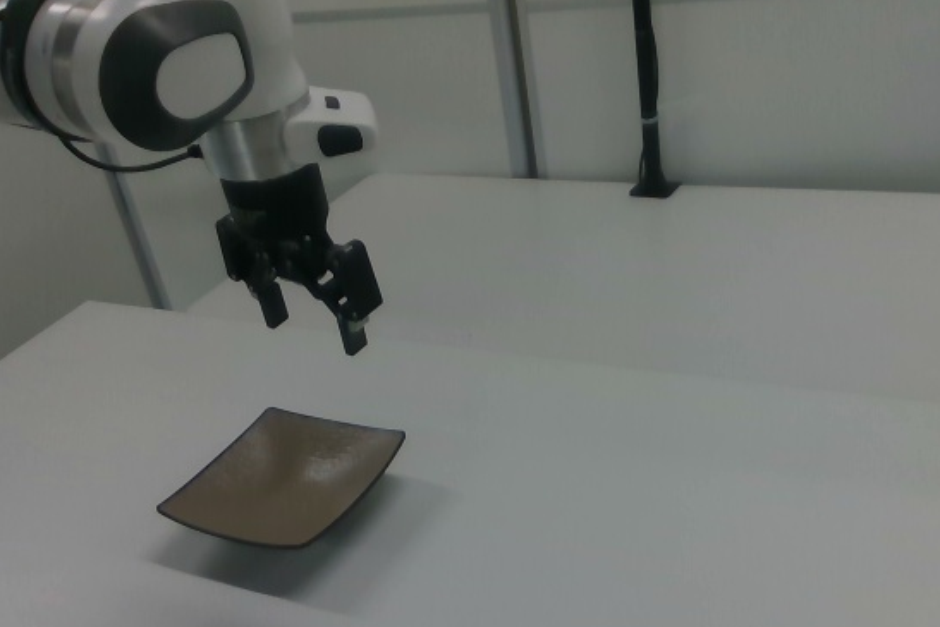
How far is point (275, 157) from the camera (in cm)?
75.6
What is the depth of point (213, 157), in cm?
76.0
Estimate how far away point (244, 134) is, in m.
0.739
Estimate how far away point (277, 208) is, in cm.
78.5
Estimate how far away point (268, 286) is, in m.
0.901
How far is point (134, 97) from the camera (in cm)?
63.6
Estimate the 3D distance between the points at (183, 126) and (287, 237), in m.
0.152
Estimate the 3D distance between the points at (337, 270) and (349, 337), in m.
0.072
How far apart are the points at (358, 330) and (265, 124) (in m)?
0.189
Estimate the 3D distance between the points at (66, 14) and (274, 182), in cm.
18.4
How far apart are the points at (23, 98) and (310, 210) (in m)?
0.210
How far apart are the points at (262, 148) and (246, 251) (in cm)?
15.8
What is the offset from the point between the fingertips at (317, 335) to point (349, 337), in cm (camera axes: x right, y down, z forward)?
3.5, 0.4, -4.0
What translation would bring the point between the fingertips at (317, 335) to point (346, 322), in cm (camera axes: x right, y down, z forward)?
3.3, -0.8, -4.9
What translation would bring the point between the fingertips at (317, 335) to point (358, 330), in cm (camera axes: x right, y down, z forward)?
4.2, -0.1, -4.4
